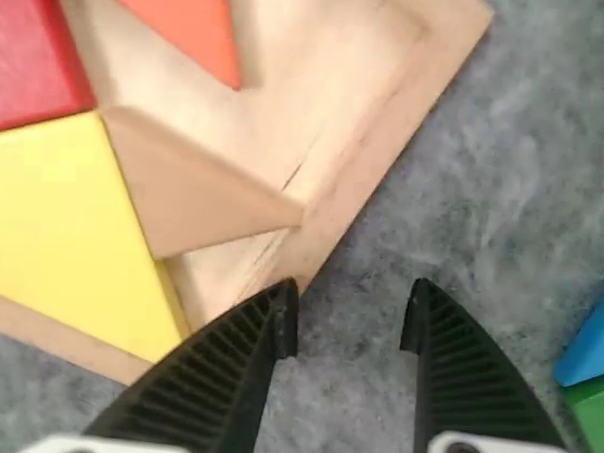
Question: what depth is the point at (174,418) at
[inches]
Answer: 3.3 in

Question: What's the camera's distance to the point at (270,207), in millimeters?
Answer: 117 mm

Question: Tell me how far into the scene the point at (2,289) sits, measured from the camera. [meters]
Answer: 0.118 m

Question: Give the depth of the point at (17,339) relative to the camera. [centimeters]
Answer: 13.3 cm

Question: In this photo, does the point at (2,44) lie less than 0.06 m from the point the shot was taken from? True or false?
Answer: False

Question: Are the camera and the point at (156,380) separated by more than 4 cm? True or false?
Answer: True

